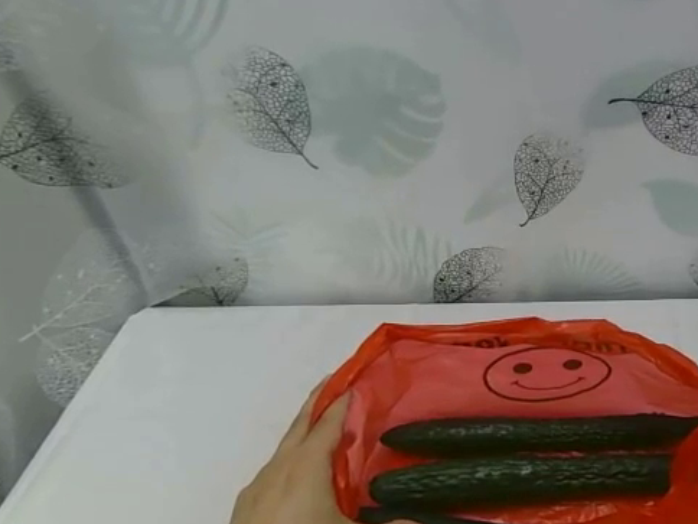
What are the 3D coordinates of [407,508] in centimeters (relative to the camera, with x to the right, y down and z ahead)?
(4.6, 21.2, 54.4)

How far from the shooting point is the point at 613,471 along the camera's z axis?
1.658 feet

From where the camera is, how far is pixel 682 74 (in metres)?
0.54

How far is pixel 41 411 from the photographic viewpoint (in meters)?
0.76

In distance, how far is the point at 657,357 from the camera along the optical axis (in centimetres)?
44.2

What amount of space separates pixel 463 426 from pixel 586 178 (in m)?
0.29

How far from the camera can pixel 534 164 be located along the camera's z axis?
609mm

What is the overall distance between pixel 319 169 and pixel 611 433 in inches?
15.40

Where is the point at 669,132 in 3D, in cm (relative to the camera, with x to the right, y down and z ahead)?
(29.1, -13.4, 58.0)

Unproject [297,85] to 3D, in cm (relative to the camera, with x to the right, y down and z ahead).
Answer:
(-4.4, -17.8, 65.1)

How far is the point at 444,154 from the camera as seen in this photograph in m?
0.66

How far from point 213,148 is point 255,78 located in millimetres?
89

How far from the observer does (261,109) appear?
2.203ft

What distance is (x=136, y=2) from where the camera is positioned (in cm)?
60.6

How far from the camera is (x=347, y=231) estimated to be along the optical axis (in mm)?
750

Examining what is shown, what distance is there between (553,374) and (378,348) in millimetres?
156
